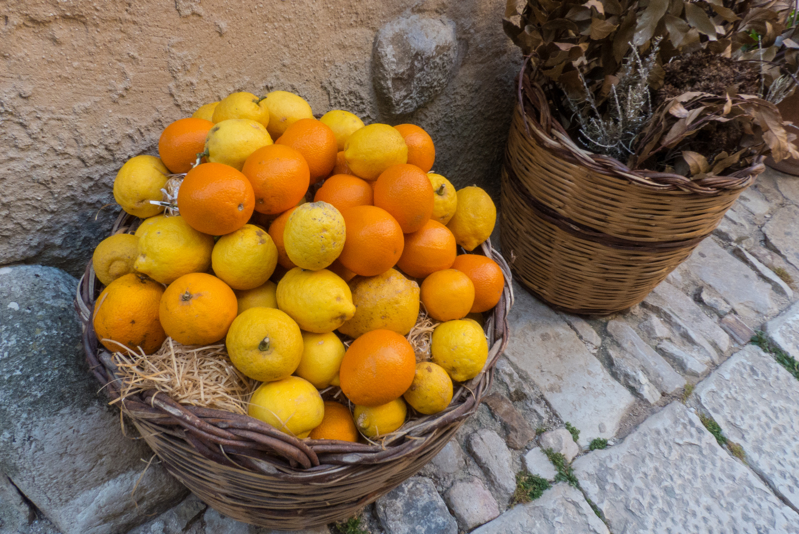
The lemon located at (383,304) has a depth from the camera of 57.8 cm.
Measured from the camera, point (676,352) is 95.0 cm away.
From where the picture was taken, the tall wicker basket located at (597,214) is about 80.0 cm away.
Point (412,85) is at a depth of 88.5 cm.
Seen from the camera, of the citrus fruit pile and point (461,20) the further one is point (461,20).
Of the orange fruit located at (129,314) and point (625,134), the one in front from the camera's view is the orange fruit located at (129,314).
